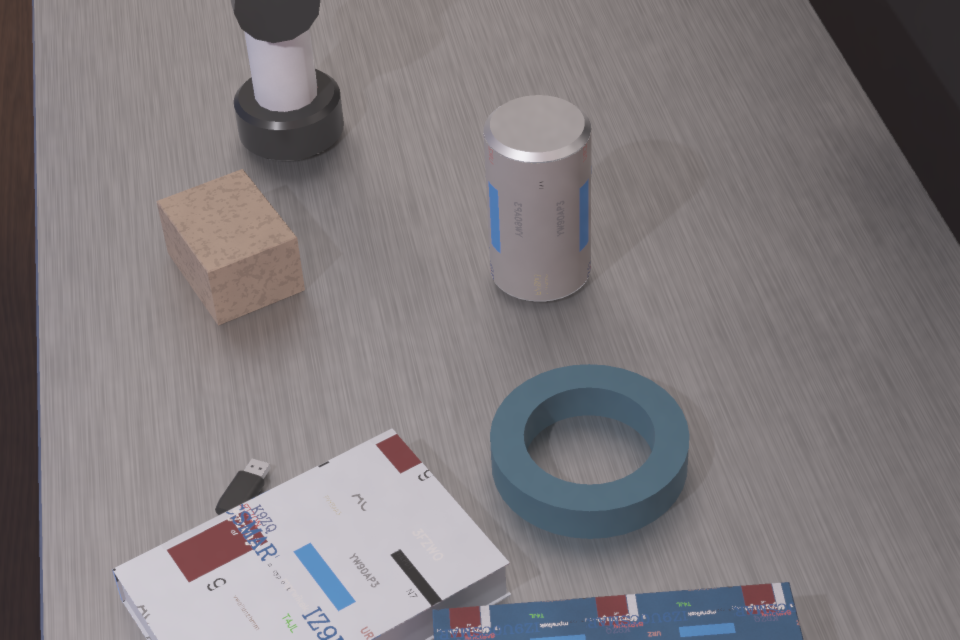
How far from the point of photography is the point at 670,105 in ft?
4.14

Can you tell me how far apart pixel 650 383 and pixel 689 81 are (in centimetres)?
34.1

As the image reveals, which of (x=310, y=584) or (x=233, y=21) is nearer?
(x=310, y=584)

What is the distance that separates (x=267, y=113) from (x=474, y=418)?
0.31 meters

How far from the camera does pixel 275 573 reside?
927mm

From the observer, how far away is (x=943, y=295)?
110.5 cm

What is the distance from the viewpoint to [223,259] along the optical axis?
42.81 inches

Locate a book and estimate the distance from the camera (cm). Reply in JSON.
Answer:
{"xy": [321, 559], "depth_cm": 93.3}

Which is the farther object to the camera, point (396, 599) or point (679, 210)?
point (679, 210)

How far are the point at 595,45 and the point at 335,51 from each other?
7.89 inches

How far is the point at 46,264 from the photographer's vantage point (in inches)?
45.78

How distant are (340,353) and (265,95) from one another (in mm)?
227

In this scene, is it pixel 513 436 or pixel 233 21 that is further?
pixel 233 21

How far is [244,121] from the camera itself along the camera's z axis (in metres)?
1.22

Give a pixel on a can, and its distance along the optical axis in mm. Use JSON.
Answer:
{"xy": [538, 197], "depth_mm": 1051}

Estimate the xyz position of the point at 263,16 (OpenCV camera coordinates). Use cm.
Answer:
(-14.5, -20.3, 115.1)

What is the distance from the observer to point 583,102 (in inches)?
50.02

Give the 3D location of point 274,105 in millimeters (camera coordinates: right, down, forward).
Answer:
(-145, -151, 1216)

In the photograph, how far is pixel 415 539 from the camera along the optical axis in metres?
0.94
